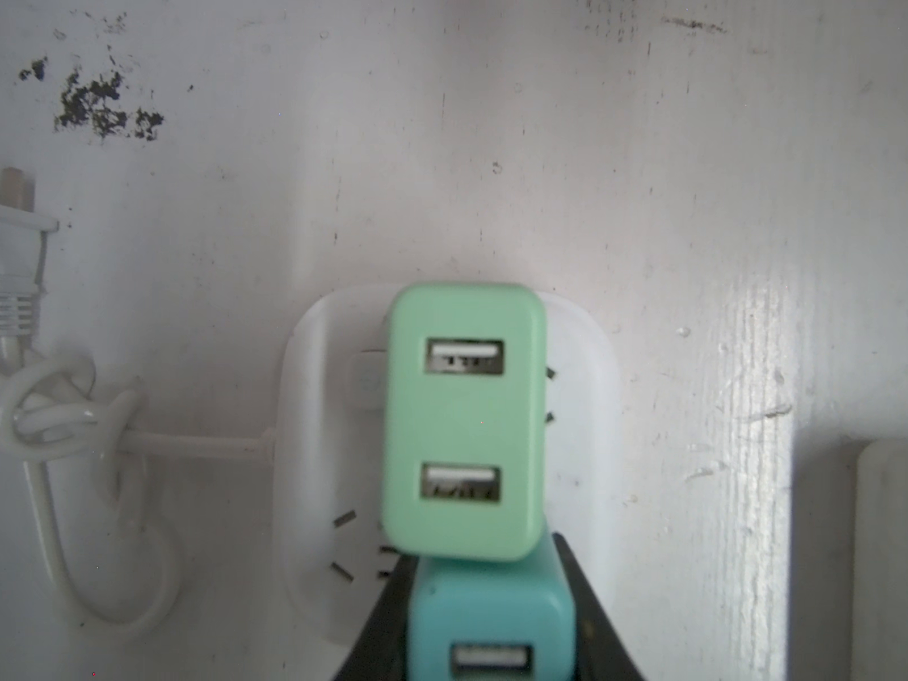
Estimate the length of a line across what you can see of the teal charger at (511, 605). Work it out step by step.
Physical span: about 2.7 cm
Edges: (409, 605), (574, 605)
Span in the image = 574 - 409 = 165 px
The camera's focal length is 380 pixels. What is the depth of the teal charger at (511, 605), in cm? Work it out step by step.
Depth = focal length * physical span / span in the image = 380 * 2.7 / 165 = 6.2 cm
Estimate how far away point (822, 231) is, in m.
0.128
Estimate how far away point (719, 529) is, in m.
0.128
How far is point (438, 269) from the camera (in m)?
0.139
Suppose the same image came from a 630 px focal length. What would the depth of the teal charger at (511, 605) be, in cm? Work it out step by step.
Depth = focal length * physical span / span in the image = 630 * 2.7 / 165 = 10.3 cm
